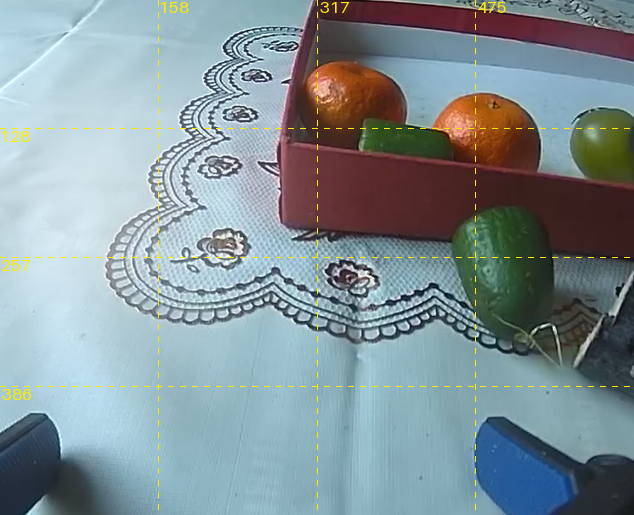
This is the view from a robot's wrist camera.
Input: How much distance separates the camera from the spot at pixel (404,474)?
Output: That's 15.0 centimeters.
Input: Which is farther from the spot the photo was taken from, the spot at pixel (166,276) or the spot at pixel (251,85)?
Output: The spot at pixel (251,85), by depth.
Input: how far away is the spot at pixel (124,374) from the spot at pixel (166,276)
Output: About 4.3 centimeters, straight-line.
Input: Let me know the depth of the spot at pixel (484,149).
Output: Its depth is about 22.6 centimeters.
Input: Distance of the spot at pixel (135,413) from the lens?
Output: The camera is 15.9 centimeters from the spot at pixel (135,413).
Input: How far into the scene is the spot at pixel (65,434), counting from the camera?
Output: 15.1 centimeters from the camera.
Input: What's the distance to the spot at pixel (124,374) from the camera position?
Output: Close to 16.9 centimeters.
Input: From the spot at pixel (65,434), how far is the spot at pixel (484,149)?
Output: Close to 17.1 centimeters.
